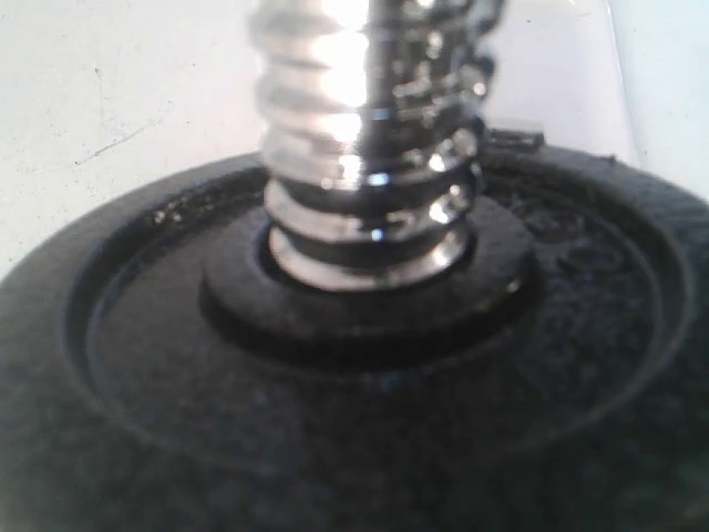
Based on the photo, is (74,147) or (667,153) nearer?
(74,147)

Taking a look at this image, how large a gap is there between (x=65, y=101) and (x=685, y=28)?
1.107 ft

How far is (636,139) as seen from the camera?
305mm

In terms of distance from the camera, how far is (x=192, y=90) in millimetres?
270

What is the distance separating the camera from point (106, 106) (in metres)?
0.263

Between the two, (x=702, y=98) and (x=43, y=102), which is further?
(x=702, y=98)

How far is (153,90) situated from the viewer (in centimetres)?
26.7

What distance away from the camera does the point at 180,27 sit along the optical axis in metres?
0.274

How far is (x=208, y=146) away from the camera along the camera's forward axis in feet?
0.874

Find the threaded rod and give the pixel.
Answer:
(360, 121)

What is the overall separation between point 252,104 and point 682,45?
0.813 feet

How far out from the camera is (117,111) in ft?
0.863

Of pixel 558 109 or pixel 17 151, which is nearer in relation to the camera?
pixel 17 151

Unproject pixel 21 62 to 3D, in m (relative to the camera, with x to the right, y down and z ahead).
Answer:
(-0.157, -0.085, 0.262)

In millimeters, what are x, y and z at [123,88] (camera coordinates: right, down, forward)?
(-110, -74, 265)

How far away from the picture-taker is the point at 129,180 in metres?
0.258

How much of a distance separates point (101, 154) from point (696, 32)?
1.090 ft
